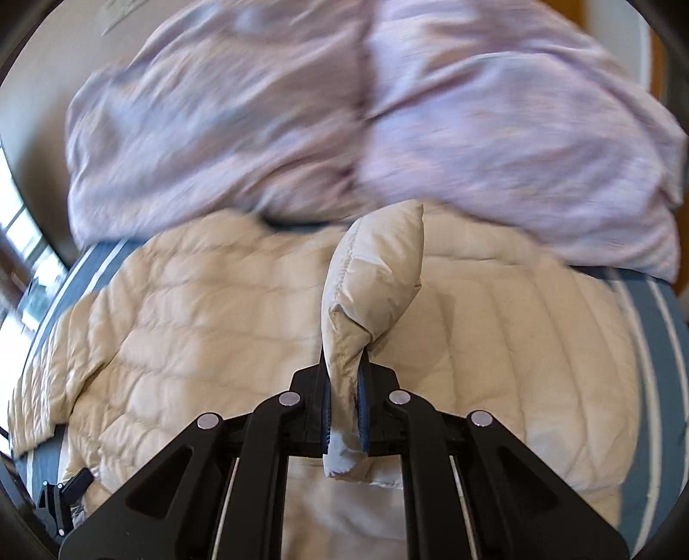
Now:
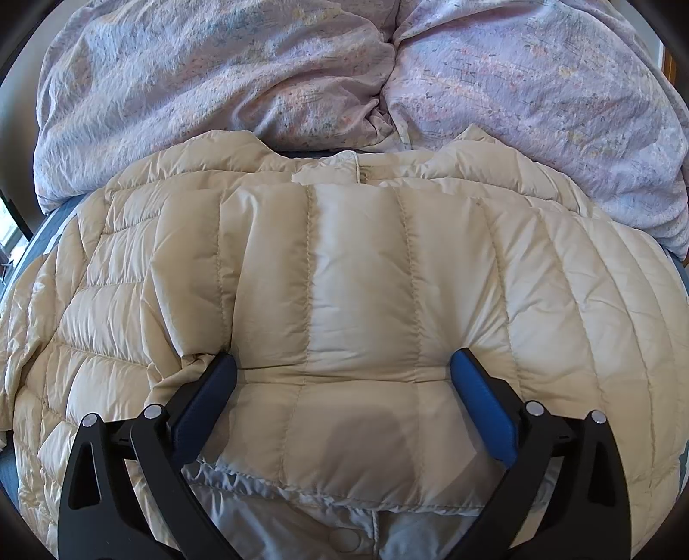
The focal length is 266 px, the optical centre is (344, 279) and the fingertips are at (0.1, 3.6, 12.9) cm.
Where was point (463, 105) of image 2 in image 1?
[417, 179]
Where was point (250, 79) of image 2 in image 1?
[251, 168]
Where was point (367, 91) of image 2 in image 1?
[339, 171]
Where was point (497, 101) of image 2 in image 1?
[445, 173]
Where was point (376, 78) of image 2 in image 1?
[347, 158]
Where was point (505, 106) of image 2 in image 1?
[452, 176]
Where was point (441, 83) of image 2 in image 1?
[399, 160]
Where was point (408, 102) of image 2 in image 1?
[372, 180]
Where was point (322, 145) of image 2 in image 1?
[307, 220]
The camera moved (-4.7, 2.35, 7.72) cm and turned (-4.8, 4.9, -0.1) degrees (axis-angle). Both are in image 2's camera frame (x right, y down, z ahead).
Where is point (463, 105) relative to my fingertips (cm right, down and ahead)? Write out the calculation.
Same point in image 1: (417, 179)
Lens distortion: too large to triangulate
Estimated depth ≈ 17.1 cm
Right of the camera ≈ 10.0 cm
Down from the camera ≈ -14.6 cm
From the fingertips = (right, down, depth) − fingertips = (10.0, -14.6, 17.1) − (0.1, 3.6, 12.9) = (9.9, -18.2, 4.2) cm
Would the fingertips close on that exact spot? no
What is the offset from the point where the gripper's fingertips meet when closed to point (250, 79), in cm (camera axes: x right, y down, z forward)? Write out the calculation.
Same point in image 1: (251, 168)
Lens distortion: too large to triangulate
Estimated depth ≈ 16.4 cm
Right of the camera ≈ -7.7 cm
Down from the camera ≈ -16.6 cm
From the fingertips = (right, down, depth) − fingertips = (-7.7, -16.6, 16.4) − (0.1, 3.6, 12.9) = (-7.8, -20.2, 3.5) cm
Would the fingertips close on that exact spot? no
